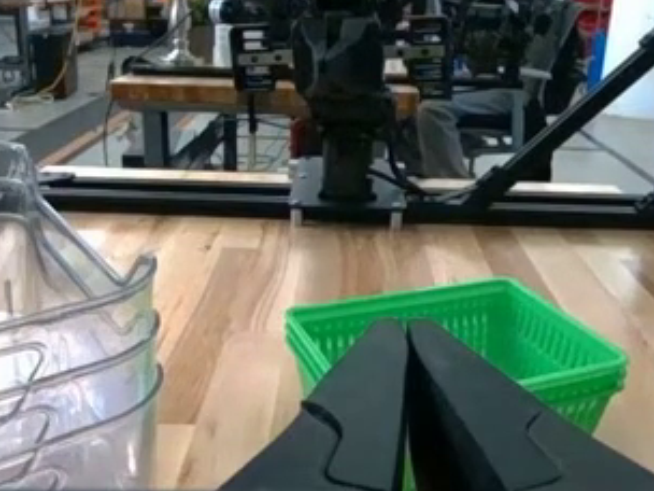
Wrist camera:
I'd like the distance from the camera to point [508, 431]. Around 69 millimetres.
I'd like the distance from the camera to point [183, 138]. Around 2184 millimetres.
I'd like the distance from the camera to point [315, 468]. Around 62 millimetres.
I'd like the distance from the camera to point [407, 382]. Around 84 millimetres.
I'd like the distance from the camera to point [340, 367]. Around 85 millimetres.
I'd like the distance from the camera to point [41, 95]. Around 4812 millimetres.
